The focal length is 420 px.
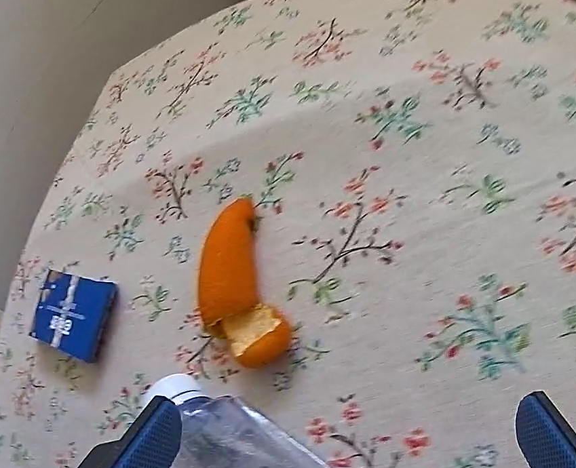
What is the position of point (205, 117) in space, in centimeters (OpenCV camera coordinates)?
(-6.3, -8.7, 30.2)

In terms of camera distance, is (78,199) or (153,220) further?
(78,199)

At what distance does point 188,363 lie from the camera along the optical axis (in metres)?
0.22

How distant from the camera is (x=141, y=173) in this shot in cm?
30.7

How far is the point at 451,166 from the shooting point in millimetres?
205

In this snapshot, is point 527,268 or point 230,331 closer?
point 527,268

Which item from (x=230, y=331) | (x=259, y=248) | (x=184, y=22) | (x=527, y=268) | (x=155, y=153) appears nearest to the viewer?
(x=527, y=268)

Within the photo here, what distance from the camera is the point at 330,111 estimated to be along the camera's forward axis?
0.25m

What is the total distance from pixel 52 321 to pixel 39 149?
1.211 feet

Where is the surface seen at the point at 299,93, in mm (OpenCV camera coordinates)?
(6, -94, 270)

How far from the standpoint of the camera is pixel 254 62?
0.31m

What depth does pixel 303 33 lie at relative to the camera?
0.997ft

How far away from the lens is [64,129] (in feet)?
1.85

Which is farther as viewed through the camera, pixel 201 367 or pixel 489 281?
pixel 201 367

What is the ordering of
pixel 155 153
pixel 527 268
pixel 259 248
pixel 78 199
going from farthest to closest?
pixel 78 199
pixel 155 153
pixel 259 248
pixel 527 268

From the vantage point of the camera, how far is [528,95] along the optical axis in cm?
20.4

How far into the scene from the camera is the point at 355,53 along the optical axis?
0.888 ft

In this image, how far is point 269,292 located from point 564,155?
17.3cm

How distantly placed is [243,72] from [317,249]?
0.17 metres

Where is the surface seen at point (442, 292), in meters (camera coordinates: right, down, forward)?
(0.069, 0.026, 0.178)

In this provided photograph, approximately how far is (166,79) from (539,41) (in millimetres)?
313

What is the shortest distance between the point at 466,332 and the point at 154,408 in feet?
0.43

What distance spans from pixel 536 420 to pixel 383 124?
0.18 m
